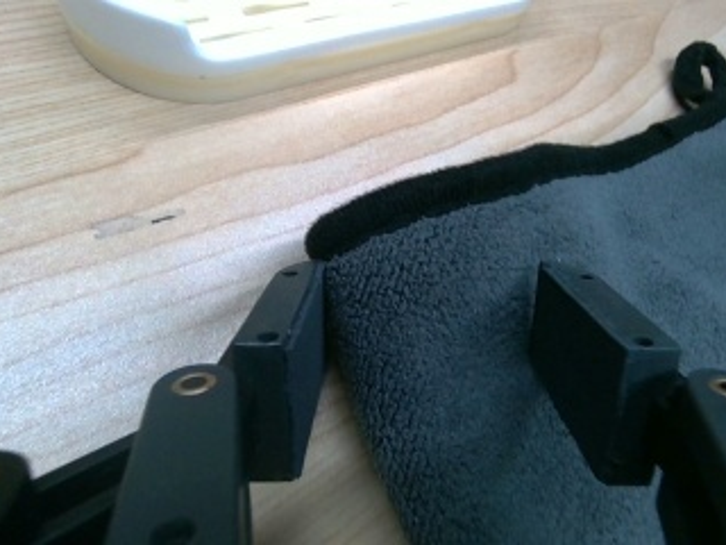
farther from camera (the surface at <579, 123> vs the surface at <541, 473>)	The surface at <579, 123>.
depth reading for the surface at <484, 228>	108 mm.
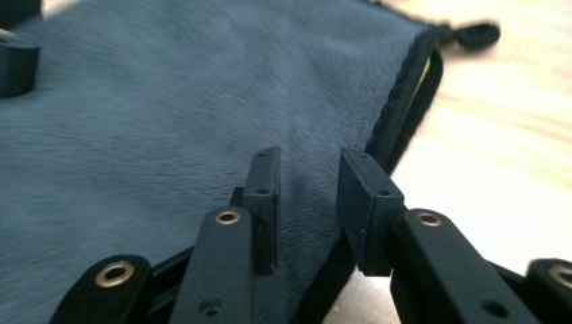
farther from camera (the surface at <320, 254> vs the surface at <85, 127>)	The surface at <85, 127>.
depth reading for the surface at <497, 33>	180 mm.
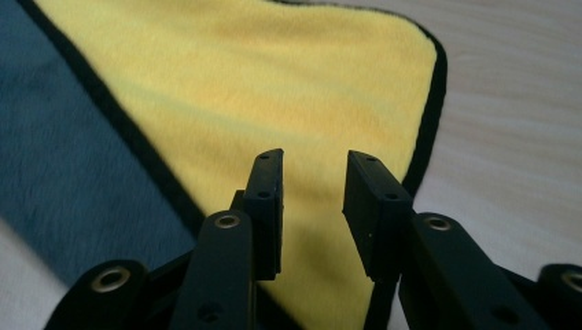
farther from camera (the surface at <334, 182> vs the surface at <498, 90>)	The surface at <498, 90>.
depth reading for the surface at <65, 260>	119 mm.
